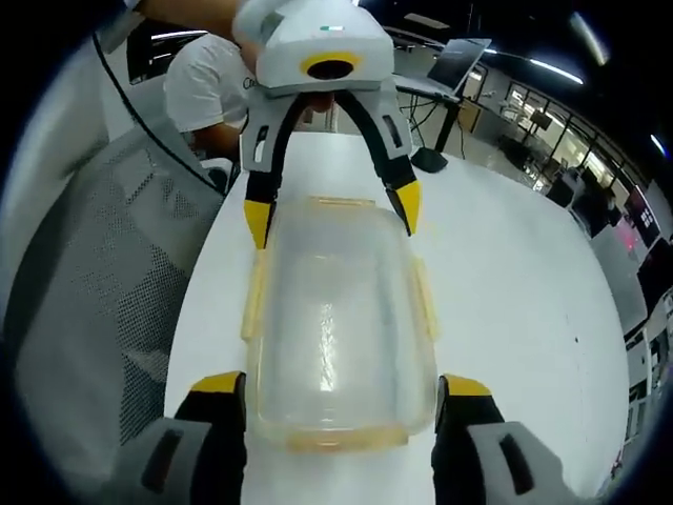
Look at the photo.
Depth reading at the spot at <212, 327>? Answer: ~0.179 metres
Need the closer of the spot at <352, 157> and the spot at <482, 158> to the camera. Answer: the spot at <352, 157>
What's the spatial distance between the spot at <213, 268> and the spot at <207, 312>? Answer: ~0.052 metres
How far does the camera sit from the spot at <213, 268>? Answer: ~0.214 metres
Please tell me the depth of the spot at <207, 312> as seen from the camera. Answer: ~0.186 metres
